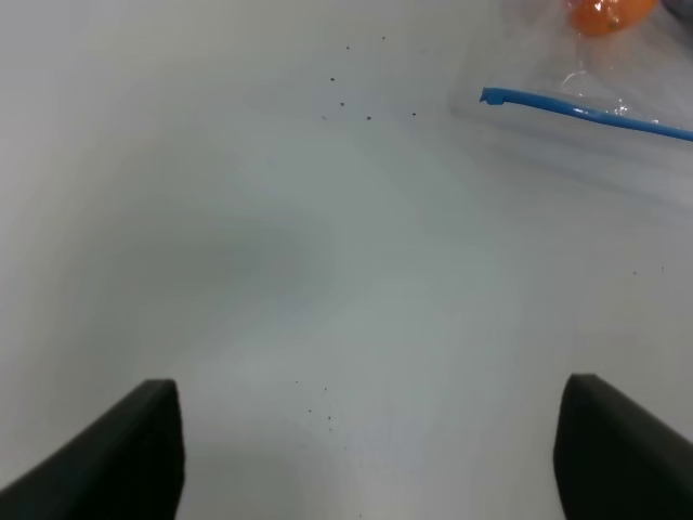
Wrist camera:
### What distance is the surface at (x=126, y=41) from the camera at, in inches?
Somewhere near 20.2 inches.

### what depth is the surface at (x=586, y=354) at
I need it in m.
Around 0.405 metres.

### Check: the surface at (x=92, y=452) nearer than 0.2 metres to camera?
Yes

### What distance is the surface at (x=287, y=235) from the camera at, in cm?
43.4 centimetres or so.

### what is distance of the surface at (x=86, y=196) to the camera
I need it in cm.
Depth: 43.8 centimetres.

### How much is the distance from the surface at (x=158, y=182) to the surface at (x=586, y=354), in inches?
11.8 inches

